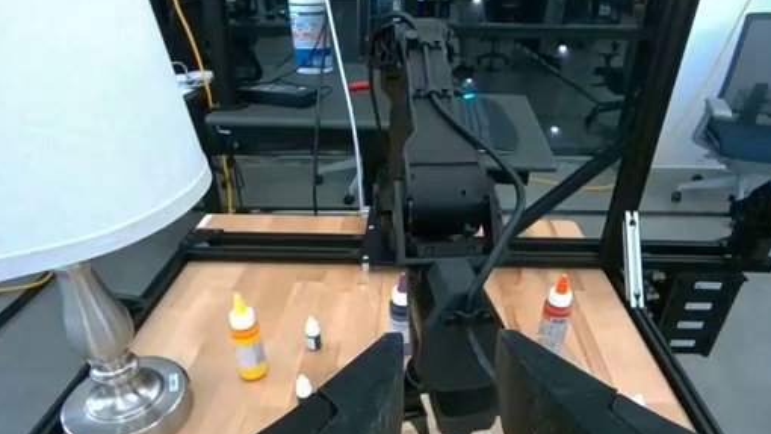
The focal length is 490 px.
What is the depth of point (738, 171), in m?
3.28
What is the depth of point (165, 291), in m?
0.78
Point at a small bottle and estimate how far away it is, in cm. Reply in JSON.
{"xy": [245, 330], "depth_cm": 57.8}
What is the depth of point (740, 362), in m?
2.07
